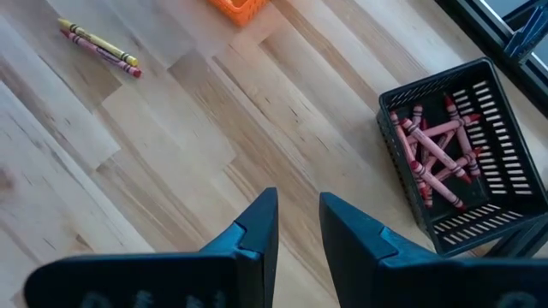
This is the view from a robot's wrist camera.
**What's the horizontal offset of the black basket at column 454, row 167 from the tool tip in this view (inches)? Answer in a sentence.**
Centering the tool tip on the black basket at column 454, row 167 calls for a sideways translation of 6.3 in right.

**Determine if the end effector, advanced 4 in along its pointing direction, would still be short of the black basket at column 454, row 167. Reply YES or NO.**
YES

